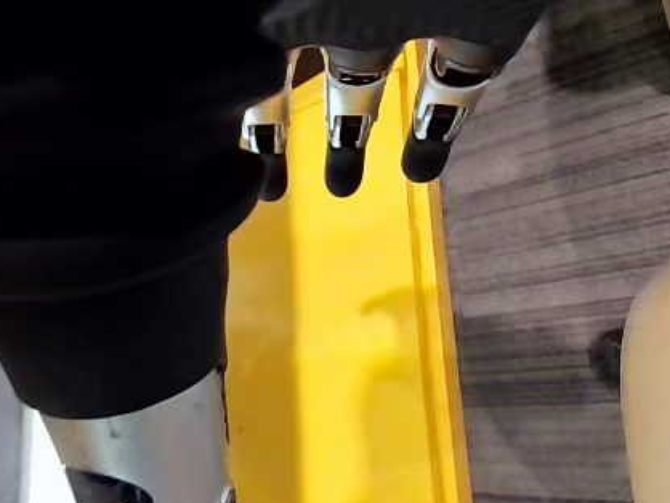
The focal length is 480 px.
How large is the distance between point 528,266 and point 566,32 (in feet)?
0.977

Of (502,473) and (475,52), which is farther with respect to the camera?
(502,473)

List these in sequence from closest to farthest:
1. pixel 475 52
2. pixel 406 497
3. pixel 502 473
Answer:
pixel 475 52
pixel 406 497
pixel 502 473

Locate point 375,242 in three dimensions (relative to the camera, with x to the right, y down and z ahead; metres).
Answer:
(0.039, -0.008, 0.479)

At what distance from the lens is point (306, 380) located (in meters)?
0.471

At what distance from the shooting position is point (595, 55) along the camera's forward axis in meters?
0.651

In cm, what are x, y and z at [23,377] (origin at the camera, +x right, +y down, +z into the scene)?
(-3.8, 1.5, 5.5)

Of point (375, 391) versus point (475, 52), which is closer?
point (475, 52)

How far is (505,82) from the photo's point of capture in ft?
2.278

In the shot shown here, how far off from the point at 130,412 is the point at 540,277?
0.615m

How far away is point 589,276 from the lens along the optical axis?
0.589 m

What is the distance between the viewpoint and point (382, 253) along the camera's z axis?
47.4 centimetres

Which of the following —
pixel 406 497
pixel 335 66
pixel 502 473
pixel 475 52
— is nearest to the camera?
pixel 475 52

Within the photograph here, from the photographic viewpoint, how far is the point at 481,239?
65.3 centimetres

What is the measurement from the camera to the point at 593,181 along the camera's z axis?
0.615 metres

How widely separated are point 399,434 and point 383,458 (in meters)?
0.026

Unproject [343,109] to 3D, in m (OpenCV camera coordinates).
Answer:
(0.003, -0.048, 0.173)

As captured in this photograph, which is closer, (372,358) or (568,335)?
(372,358)

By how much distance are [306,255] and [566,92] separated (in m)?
0.393

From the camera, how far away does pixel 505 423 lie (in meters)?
0.583

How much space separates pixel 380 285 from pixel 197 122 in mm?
419

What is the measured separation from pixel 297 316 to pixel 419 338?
0.125m

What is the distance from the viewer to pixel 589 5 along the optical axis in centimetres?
67.2
